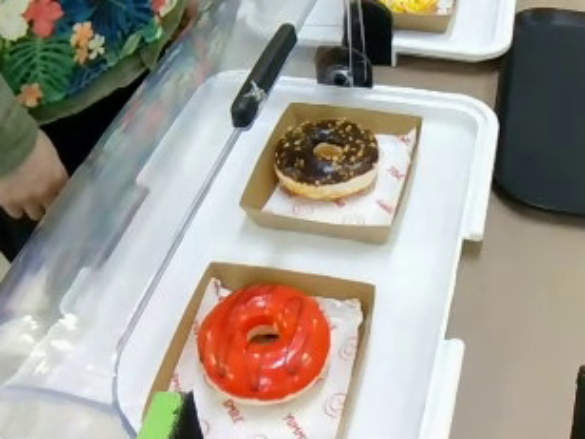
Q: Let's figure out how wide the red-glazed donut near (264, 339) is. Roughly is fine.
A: 9 centimetres wide.
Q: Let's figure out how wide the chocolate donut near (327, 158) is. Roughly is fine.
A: 9 centimetres wide.
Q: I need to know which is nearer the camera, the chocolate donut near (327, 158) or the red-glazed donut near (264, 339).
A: The red-glazed donut sits closer.
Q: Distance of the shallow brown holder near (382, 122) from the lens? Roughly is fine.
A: 64 centimetres from the camera.
